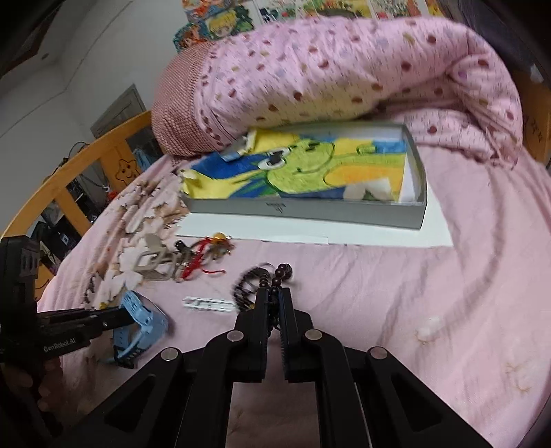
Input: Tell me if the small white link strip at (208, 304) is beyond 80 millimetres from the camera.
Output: Yes.
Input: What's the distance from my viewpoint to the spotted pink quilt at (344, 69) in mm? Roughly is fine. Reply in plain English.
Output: Close to 235 millimetres.
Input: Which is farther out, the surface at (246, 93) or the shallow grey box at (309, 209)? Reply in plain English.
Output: Probably the surface at (246, 93).
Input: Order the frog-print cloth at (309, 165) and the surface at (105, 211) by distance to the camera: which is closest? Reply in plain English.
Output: Pretty sure it's the frog-print cloth at (309, 165).
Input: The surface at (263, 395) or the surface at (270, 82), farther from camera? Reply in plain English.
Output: Farther: the surface at (270, 82)
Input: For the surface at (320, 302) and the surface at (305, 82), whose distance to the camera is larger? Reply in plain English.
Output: It's the surface at (305, 82).
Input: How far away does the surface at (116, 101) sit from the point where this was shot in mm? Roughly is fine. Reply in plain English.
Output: 1086 millimetres or so.
